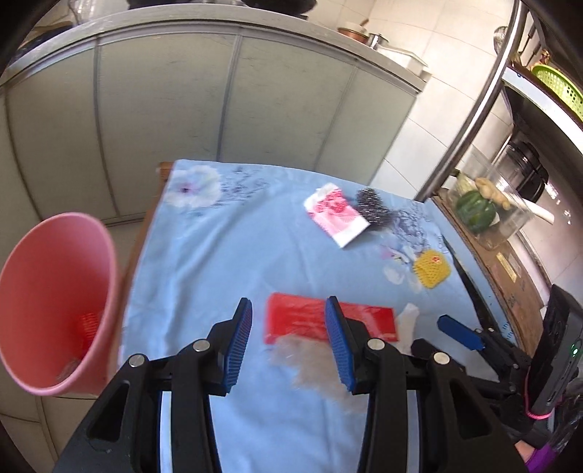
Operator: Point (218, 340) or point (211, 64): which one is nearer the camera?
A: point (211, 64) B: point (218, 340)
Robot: B
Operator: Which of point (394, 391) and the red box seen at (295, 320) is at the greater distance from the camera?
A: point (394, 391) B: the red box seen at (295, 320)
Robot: B
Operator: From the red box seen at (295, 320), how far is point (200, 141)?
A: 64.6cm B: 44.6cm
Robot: A
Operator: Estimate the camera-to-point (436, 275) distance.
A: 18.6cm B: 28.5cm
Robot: B
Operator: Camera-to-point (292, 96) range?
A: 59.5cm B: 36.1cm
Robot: A
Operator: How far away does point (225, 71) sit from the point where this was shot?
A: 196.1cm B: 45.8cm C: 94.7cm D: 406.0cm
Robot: B
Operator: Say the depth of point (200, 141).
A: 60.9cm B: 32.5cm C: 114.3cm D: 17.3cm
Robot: A
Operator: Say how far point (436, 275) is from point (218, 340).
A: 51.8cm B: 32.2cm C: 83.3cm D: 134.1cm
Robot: B
